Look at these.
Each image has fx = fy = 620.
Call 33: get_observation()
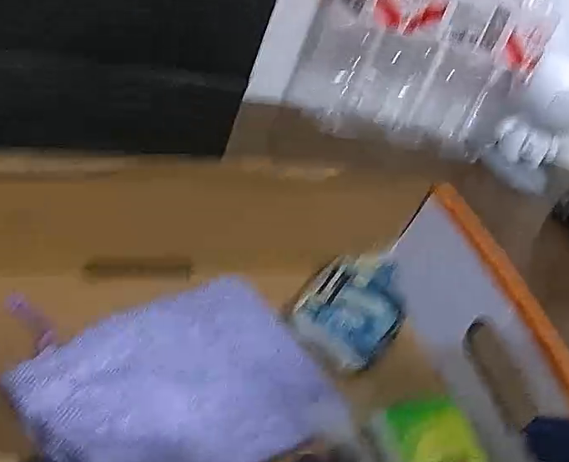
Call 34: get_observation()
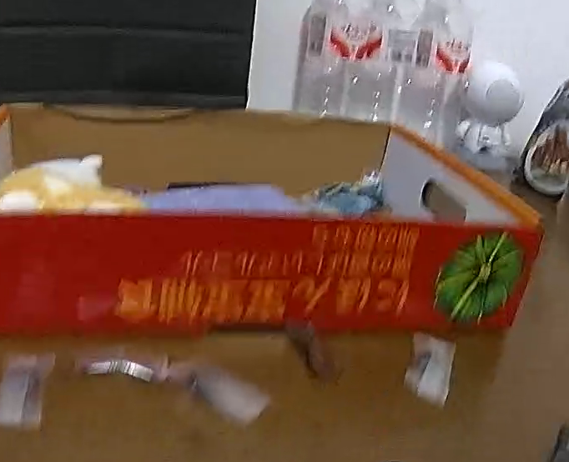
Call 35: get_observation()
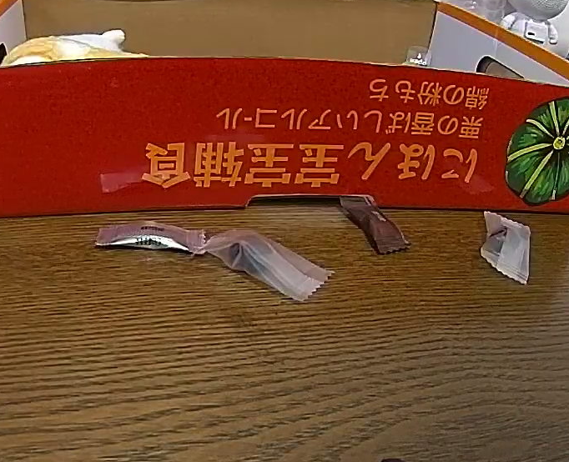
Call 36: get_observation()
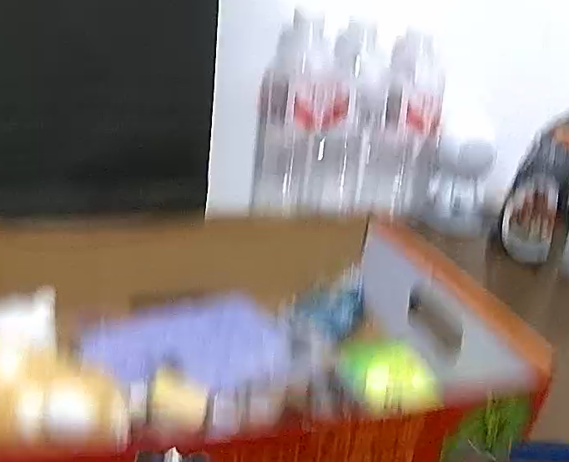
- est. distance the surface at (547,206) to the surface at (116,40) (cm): 46.6
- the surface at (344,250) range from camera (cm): 49.8
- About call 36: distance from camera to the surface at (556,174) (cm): 63.7
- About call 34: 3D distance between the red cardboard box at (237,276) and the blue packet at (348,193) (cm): 23.4
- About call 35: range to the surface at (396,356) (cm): 20.5
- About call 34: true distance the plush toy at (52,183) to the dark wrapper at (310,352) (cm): 17.1
